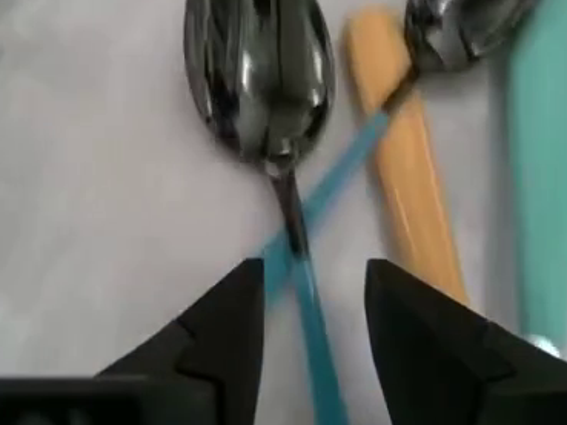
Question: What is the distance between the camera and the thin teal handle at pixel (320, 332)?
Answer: ~5 in

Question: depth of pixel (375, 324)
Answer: ~4 in

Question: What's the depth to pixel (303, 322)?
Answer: ~5 in

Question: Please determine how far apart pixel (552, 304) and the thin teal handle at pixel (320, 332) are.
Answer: ~2 in

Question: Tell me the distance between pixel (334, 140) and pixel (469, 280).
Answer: ~2 in

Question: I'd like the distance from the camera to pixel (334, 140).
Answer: ~6 in

